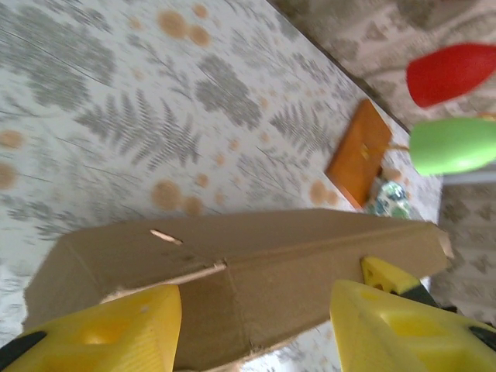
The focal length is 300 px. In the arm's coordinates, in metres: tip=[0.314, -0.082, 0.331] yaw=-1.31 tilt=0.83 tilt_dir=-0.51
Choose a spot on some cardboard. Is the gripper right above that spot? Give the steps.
Cardboard: pixel (266, 269)
Spot straight below the gripper: (164, 266)
Offset right in the image ≈ 0.053 m
Offset up in the image ≈ -0.005 m
Image right, in the arm's axes = (cos(yaw), sin(yaw)) = (cos(-1.31), sin(-1.31)) = (0.258, -0.966)
Image up, in the arm's axes = (-sin(yaw), cos(yaw)) = (0.966, 0.258)
Move = offset right · image right + offset up · image up = 0.053 · (0.258, -0.966) + (-0.005) · (0.966, 0.258) = (0.009, -0.052) m
Goal = tip + move = (0.314, -0.082) + (0.009, -0.052) = (0.323, -0.134) m
Length of the move = √(0.009² + (-0.052)²) = 0.053 m
Lined up (within 0.02 m)? 0.053 ≥ 0.02, so no
